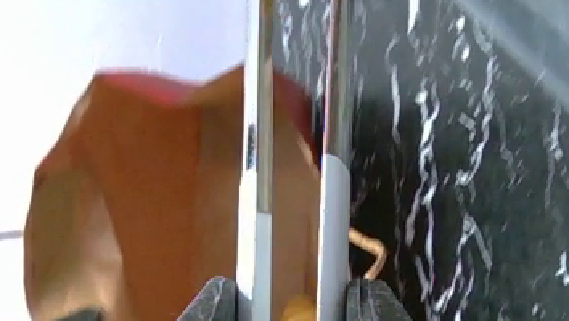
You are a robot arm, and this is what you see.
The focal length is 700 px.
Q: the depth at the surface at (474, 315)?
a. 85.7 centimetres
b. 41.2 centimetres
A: b.
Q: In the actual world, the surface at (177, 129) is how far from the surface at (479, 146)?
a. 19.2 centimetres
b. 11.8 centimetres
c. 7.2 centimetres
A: a.
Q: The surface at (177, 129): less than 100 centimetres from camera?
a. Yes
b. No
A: a.
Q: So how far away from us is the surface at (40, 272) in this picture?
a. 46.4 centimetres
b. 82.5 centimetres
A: a.
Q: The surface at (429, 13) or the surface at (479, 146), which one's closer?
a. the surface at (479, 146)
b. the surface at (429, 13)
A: a.
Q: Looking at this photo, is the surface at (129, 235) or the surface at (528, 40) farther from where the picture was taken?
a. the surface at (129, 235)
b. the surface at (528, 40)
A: a.
